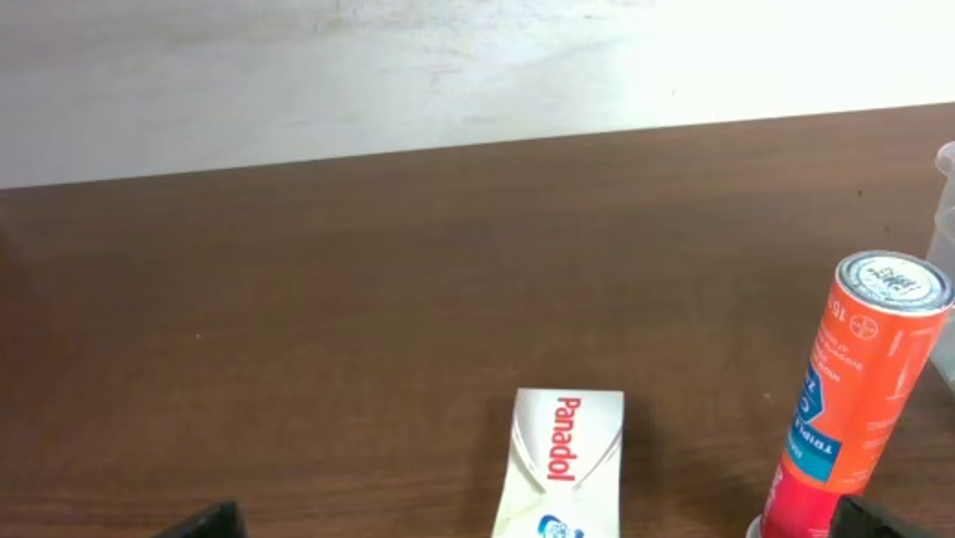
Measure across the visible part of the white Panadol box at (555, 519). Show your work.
True span ≈ 4.6 cm
Edge pixels: (496, 519), (617, 520)
Apparent span = √((617 - 496)² + (520 - 519)²) = 121 px
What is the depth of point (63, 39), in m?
0.52
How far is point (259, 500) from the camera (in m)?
0.28
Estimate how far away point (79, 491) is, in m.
0.29
